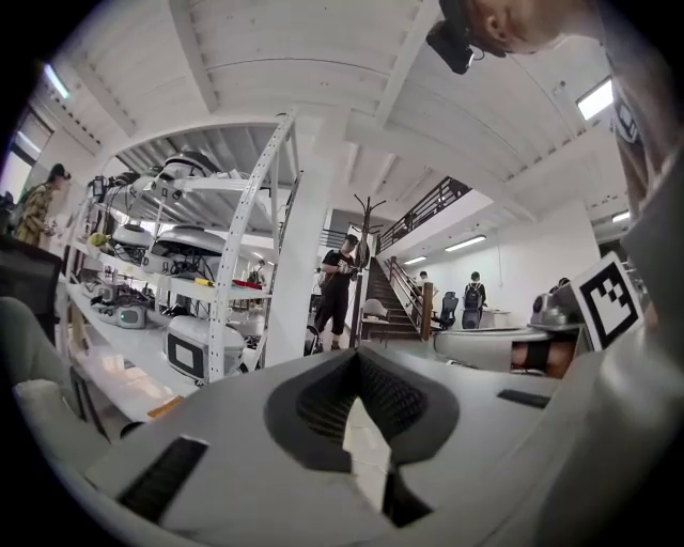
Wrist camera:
the point at (441, 211) depth estimate	2.87 m.
further back: the point at (357, 176) or the point at (325, 175)	The point at (357, 176).
distance camera to the point at (212, 357)	0.39 m.
nearer of the point at (379, 191) and the point at (468, 265)	The point at (468, 265).
